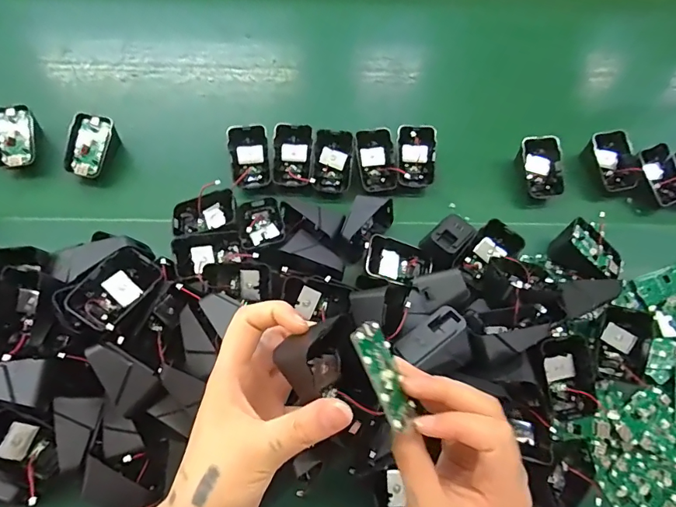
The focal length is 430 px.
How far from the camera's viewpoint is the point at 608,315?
41.9 cm

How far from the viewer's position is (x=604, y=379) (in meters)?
0.418

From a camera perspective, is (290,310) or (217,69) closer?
(290,310)

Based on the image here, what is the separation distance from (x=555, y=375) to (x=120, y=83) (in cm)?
59.7

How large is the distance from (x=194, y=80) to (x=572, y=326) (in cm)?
53.4

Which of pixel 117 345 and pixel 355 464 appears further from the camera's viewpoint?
pixel 355 464

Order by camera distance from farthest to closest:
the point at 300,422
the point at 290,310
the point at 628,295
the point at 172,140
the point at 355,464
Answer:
the point at 172,140
the point at 628,295
the point at 355,464
the point at 290,310
the point at 300,422

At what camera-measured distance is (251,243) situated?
1.429 ft

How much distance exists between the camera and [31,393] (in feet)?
1.107

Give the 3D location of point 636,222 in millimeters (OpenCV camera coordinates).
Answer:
(351, -36, 509)

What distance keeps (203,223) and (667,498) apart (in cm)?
51.4

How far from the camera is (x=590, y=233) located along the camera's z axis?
1.499 feet

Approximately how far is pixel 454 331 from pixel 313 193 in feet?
0.764

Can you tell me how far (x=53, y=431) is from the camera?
0.359m

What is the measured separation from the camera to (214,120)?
545 mm

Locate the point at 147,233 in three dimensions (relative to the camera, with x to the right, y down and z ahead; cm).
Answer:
(-22.4, -2.3, 50.8)

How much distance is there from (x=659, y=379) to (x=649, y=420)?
0.043m

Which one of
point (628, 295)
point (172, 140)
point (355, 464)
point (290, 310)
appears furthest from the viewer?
point (172, 140)

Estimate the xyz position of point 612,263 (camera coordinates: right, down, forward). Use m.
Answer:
(0.289, 0.010, 0.455)

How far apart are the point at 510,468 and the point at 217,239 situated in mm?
326

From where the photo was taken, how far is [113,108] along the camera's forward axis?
539 mm

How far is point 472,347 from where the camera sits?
0.364 m
